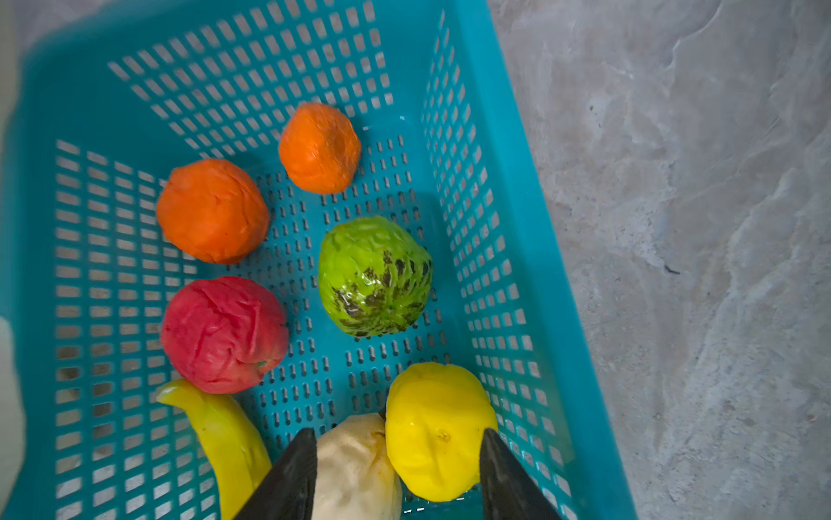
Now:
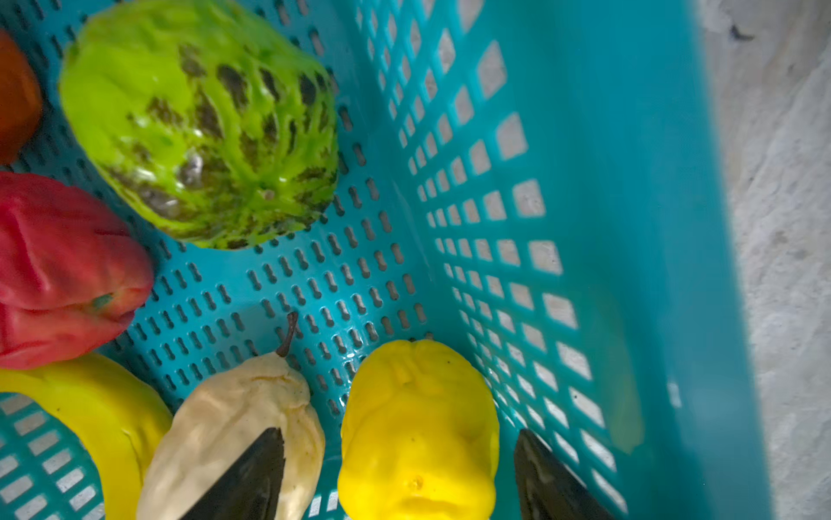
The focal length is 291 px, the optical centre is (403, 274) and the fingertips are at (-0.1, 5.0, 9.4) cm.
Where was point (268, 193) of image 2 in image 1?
[391, 311]
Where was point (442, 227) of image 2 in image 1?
[478, 330]
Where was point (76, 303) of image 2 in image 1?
[255, 362]
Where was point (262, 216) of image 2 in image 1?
[384, 322]
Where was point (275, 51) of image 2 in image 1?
[415, 252]
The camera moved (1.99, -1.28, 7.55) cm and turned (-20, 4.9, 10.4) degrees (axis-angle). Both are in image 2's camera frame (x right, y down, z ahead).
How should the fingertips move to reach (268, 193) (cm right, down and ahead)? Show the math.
Same point in image 1: (391, 311)
Lens distortion: small
Corrected for the turn = (391, 311) rotated by (20, -4.9, -10.4) degrees = (363, 213)
Parallax in x = 363 − 268 = 95 px
Pixels from centre = 363 − 403 = -40 px
Depth = (focal length × move right − pixels from centre × move ahead) ÷ parallax = (291 × 1.99 − (-40) × 7.55) ÷ 95 = (579.09 − (-302)) ÷ 95 = 881.09 ÷ 95 = 9.3 cm
Right of the camera ≈ -4.3 cm
Down from the camera ≈ -2.4 cm
Offset = (right, down, depth) − fingertips = (-4.3, -2.4, 9.3) − (-0.1, 5.0, 9.4) = (-4.2, -7.4, -0.1) cm
Would the fingertips close on that exact spot? no
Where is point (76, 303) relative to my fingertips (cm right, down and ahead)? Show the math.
Same point in image 1: (255, 362)
Lens distortion: small
Corrected for the turn = (255, 362) rotated by (20, -4.9, -10.4) degrees = (241, 287)
Parallax in x = 241 − 76 = 165 px
Pixels from centre = 241 − 403 = -162 px
Depth = (focal length × move right − pixels from centre × move ahead) ÷ parallax = (291 × 1.99 − (-162) × 7.55) ÷ 165 = (579.09 − (-1223.1)) ÷ 165 = 1802.19 ÷ 165 = 10.9 cm
Right of the camera = (x − centre x) × depth ÷ focal length = (76 − 403) × 10.9 ÷ 291 = -12.2 cm
Down from the camera = (y − centre y) × depth ÷ focal length = (303 − 274) × 10.9 ÷ 291 = 1.1 cm
Offset = (right, down, depth) − fingertips = (-12.2, 1.1, 10.9) − (-0.1, 5.0, 9.4) = (-12.1, -3.9, 1.5) cm
Would the fingertips close on that exact spot? no
